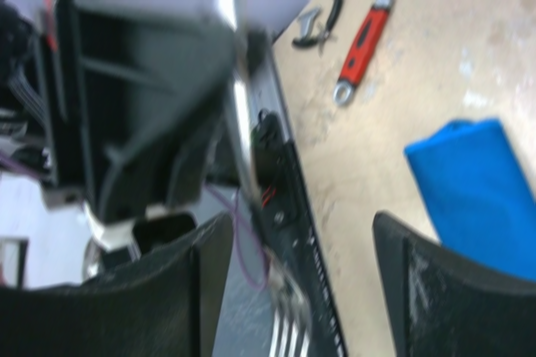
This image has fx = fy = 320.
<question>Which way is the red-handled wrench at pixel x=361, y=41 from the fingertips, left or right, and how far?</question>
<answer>right: 7 centimeters</answer>
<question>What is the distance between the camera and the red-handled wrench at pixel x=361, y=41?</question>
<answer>approximately 42 centimeters</answer>
